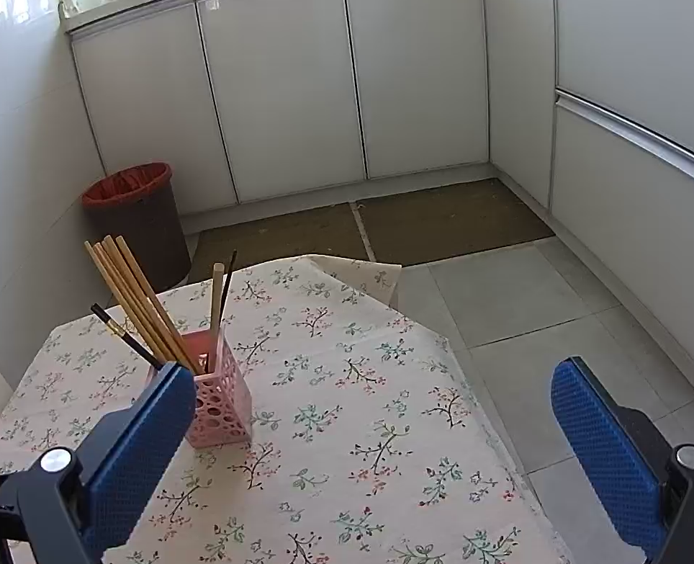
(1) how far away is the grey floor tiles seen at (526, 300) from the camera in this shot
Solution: 92.4 cm or so.
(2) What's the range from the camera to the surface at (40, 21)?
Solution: That's 79.1 cm.
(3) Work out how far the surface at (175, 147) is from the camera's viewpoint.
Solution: Around 119.2 cm.
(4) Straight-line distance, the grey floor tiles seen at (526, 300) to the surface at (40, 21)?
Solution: approx 139.2 cm
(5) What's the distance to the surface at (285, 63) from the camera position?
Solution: 110.0 cm.
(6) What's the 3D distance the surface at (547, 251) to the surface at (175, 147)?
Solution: My estimate is 107.6 cm.
